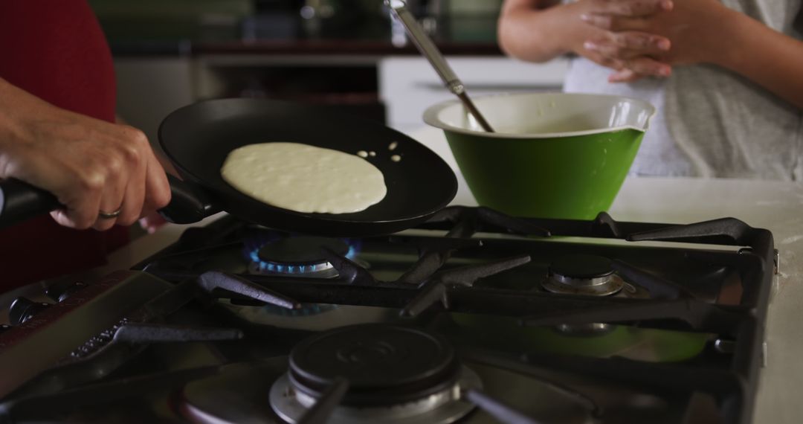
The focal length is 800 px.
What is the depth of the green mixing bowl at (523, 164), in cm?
73.3
